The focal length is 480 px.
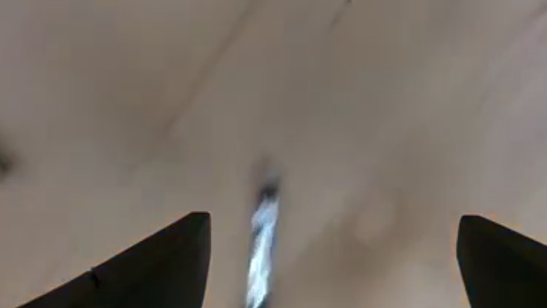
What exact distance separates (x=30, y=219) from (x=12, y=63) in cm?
4.0

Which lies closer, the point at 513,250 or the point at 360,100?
the point at 513,250

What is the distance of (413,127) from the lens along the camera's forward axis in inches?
4.61

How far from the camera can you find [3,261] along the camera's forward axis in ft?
0.41

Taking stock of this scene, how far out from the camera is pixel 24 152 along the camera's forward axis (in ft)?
0.37

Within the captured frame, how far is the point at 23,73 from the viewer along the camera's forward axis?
106 mm

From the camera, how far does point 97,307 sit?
0.06 m

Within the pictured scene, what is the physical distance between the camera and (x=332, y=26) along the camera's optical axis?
0.344 ft

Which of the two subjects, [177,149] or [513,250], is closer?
[513,250]

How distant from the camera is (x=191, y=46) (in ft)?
0.34

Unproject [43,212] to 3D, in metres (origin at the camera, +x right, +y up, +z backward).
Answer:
(-0.057, -0.014, -0.121)

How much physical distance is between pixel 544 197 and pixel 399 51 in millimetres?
61

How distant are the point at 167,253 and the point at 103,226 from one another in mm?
49

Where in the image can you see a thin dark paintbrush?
(259,268)

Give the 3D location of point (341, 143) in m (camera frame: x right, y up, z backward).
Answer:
(0.017, 0.003, -0.118)

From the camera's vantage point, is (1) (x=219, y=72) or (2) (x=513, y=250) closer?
(2) (x=513, y=250)

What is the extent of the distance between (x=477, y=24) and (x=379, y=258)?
0.07 meters

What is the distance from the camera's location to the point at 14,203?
0.12 metres
